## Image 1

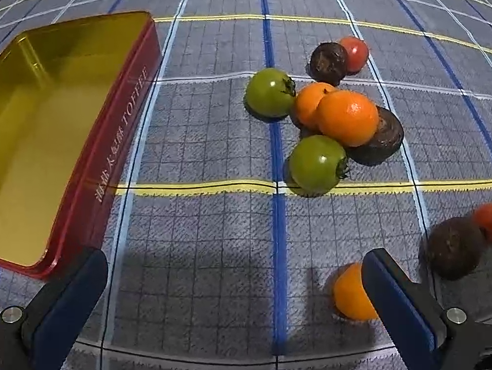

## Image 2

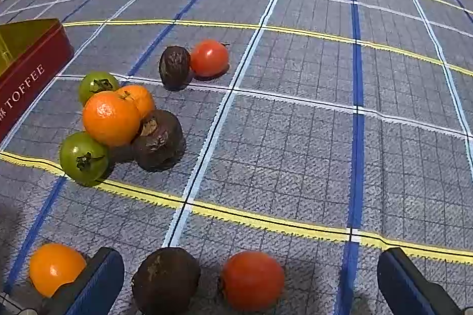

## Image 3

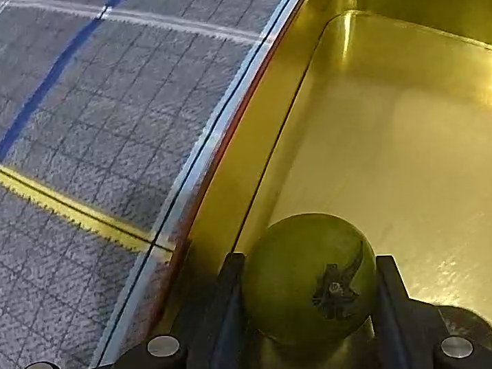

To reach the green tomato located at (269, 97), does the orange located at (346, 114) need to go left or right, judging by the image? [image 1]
Left
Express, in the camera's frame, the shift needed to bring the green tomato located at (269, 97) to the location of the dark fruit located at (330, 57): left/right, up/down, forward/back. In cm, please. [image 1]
Right by 5.5 centimetres; up by 4.1 centimetres; forward by 2.4 centimetres
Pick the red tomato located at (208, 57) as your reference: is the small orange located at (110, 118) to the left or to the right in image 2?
Left
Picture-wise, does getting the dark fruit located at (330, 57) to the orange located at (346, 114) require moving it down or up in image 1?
Down
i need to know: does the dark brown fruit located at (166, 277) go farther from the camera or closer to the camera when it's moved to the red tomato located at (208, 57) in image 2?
Farther
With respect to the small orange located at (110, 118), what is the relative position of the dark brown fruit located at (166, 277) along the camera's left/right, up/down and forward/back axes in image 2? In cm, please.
Right by 4.5 centimetres; down by 8.2 centimetres; back by 3.8 centimetres
